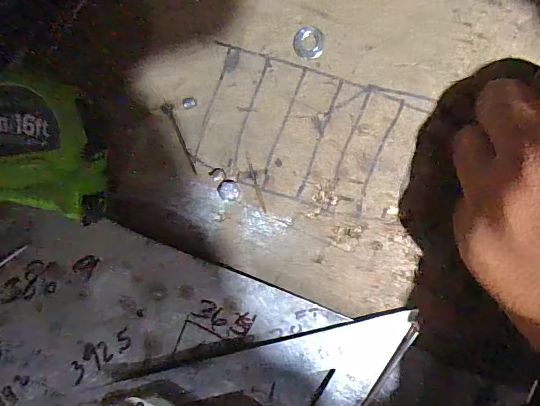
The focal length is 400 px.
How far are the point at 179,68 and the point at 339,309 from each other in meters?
0.15

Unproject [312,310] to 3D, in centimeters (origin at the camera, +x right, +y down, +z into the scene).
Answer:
(2.2, 5.5, 20.6)

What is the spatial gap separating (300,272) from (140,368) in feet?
0.33

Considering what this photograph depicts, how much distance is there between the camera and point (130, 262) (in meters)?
0.21

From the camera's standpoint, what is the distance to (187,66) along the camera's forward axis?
0.21 meters

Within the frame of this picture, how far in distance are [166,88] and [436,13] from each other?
137 mm

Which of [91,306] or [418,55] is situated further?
[91,306]

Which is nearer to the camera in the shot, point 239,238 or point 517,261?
point 517,261

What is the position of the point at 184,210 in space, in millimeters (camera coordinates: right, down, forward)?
(-45, 4, 210)

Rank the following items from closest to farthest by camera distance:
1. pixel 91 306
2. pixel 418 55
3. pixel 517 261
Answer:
pixel 517 261 → pixel 418 55 → pixel 91 306

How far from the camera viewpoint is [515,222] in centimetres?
13.9

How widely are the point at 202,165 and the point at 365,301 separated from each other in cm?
11.0

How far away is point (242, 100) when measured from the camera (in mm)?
204

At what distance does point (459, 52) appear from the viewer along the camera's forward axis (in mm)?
190

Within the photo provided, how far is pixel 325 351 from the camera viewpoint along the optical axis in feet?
0.67

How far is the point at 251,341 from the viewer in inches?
8.35

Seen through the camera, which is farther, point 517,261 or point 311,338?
point 311,338

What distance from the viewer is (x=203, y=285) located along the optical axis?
0.21 m

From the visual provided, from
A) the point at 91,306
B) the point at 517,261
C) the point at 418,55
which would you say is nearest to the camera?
the point at 517,261

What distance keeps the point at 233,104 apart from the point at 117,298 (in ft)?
0.39

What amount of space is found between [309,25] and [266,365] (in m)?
0.18

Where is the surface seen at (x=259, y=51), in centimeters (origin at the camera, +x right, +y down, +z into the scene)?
(-0.5, -7.6, 20.2)

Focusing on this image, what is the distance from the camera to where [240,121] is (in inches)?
8.06
